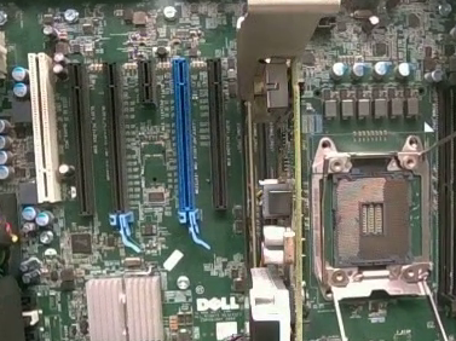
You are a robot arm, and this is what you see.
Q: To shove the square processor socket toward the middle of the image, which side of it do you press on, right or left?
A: right
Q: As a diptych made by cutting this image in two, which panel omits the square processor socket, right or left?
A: left
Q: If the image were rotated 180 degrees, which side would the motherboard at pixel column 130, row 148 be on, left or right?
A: right
